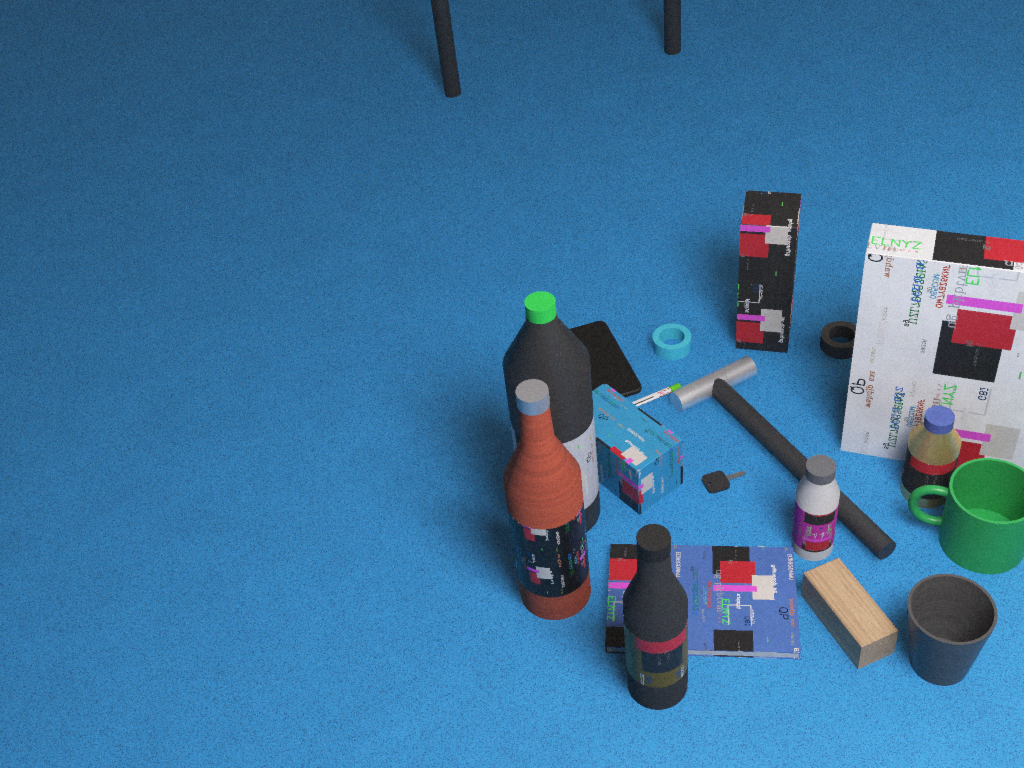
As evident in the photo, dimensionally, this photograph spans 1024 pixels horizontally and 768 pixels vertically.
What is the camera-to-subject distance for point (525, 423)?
1143mm

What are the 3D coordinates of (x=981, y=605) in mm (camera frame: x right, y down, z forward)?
(447, 211, 1191)

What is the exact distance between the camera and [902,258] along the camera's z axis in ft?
4.042

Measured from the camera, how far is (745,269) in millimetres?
1489

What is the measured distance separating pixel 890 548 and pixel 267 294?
908 mm

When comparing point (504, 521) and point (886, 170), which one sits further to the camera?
point (886, 170)

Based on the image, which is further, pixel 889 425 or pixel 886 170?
pixel 886 170

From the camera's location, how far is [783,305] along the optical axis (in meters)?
1.514

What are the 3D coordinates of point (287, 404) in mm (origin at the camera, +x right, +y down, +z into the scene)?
(-285, 26, 1586)

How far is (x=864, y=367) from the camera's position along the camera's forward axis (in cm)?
134.4

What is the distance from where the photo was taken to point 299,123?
206.6 cm

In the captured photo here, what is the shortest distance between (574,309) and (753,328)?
0.808 feet

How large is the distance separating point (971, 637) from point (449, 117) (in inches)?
47.15

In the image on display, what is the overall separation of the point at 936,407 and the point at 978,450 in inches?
3.93

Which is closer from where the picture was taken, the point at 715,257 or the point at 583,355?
the point at 583,355

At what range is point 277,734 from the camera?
1.245m

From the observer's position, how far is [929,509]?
136.9 cm
